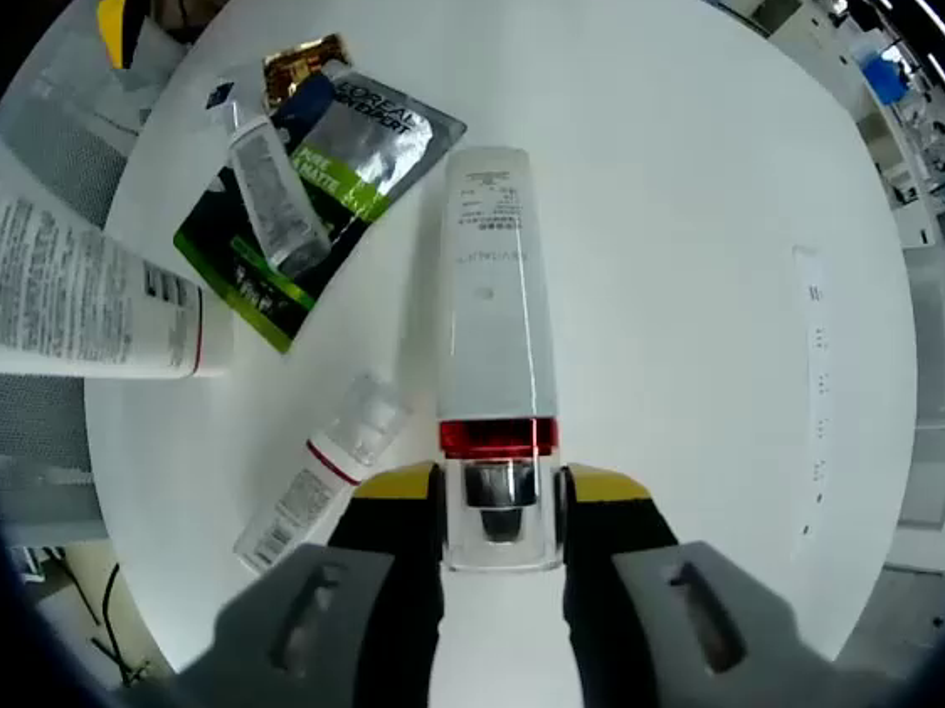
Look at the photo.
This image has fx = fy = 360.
Query: Can you tell whether the white bottle is broader than 2 centimeters? (yes/no)
Result: yes
Query: What depth does the camera see the white bottle at?
Result: around 12 centimeters
